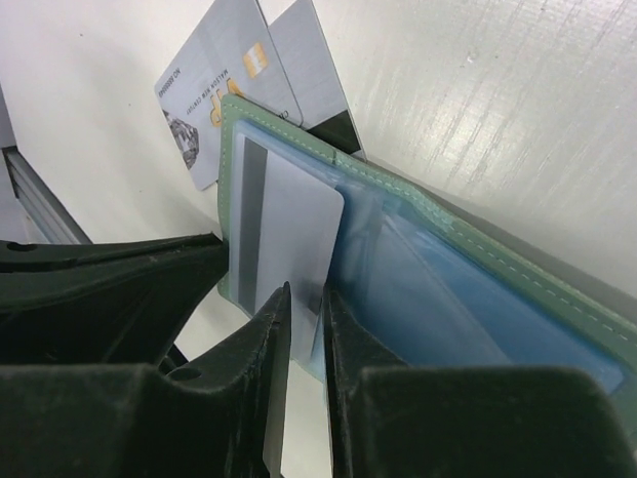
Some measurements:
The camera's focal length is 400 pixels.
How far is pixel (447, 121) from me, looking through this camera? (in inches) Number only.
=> 3.9
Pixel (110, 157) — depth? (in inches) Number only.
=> 10.3
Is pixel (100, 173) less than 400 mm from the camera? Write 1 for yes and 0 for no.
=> 1
